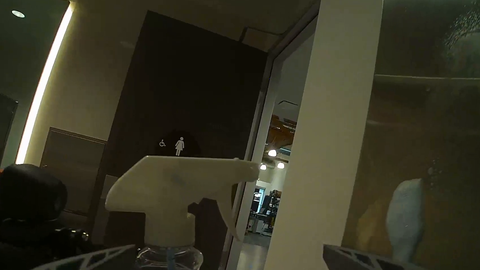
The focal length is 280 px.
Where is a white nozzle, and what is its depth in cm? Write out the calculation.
Location: (182, 186)
Edges: (179, 247), (182, 157)
Size in the image = sqrt((182 - 179)^2 + (247 - 157)^2) = 90 px
Actual size ≈ 5.8 cm
Depth = focal length * actual size / size in the image = 280 * 5.8 / 90 = 18.0 cm
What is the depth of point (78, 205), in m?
1.839
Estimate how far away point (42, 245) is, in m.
0.174
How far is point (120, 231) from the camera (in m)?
1.734
